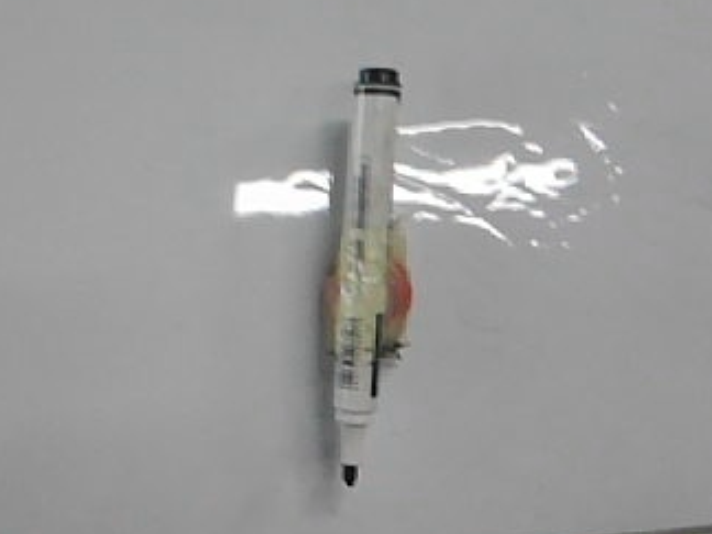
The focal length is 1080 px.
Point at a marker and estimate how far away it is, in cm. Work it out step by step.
Location: (359, 341)
Edge pixels: (352, 484), (374, 70)
Size in pixels = sqrt((374 - 352)^2 + (484 - 70)^2) = 415 px
Real size: about 13.4 cm
Distance from the camera = focal length * real size / size in pixels = 1080 * 13.4 / 415 = 34.9 cm
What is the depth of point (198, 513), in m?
0.367
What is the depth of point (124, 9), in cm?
35.7
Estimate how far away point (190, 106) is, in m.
0.360
